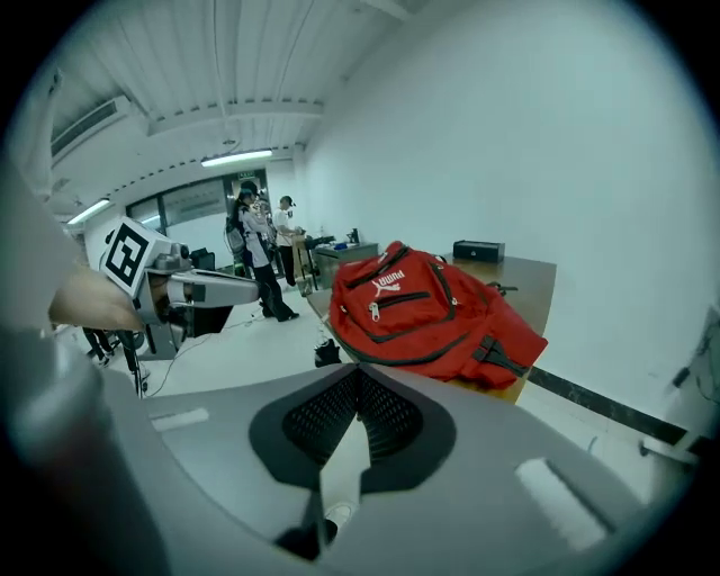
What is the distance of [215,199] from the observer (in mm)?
3168

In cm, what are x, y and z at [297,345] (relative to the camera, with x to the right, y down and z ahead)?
(-66.6, 65.0, 167.3)

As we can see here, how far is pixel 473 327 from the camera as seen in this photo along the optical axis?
251 mm

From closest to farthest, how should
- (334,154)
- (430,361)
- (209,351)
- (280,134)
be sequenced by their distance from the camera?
1. (430,361)
2. (209,351)
3. (334,154)
4. (280,134)

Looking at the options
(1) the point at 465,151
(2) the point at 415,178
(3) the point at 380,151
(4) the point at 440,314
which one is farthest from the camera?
(3) the point at 380,151

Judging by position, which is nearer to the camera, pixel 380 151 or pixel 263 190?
pixel 380 151

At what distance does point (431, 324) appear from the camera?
0.302 meters

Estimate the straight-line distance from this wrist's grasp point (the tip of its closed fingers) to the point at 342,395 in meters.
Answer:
0.025

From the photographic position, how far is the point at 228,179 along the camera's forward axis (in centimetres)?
316.4

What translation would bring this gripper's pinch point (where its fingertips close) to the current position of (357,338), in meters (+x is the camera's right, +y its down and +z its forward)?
(0.000, 0.049, 0.207)

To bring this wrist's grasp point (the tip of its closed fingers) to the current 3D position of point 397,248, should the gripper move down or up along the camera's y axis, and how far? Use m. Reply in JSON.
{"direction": "up", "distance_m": 0.157}

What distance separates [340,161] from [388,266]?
224.9cm

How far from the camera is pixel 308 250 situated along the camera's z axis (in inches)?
112.43

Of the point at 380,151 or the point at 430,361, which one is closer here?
the point at 430,361

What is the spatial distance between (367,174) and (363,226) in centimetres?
58.3

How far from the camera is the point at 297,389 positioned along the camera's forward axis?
0.066m

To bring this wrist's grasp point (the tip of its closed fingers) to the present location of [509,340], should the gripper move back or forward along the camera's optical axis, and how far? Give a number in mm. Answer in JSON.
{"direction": "forward", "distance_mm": 94}

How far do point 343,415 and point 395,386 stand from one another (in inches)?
1.51

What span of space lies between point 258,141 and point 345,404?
4443 millimetres

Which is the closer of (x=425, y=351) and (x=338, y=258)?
(x=425, y=351)

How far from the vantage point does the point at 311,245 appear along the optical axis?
2.792m

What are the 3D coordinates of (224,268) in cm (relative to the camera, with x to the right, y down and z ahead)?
(-351.0, -41.4, 368.2)

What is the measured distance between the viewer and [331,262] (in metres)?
1.900

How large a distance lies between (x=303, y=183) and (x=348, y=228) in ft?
7.189

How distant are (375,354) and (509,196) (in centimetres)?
101.5

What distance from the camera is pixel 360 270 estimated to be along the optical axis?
0.491 metres

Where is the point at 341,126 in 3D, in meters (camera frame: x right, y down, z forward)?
(-0.251, -2.049, 1.727)
